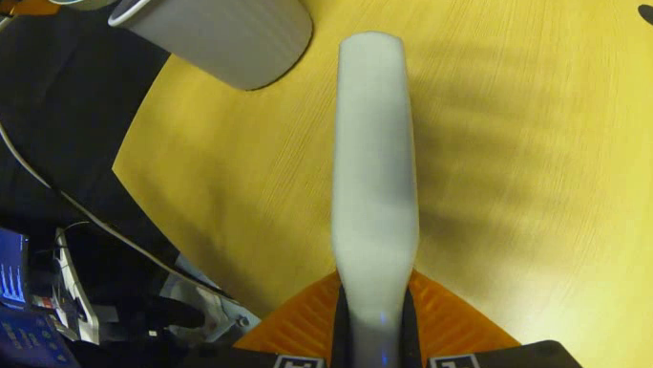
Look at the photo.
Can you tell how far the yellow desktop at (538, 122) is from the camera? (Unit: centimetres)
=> 21.2 centimeters
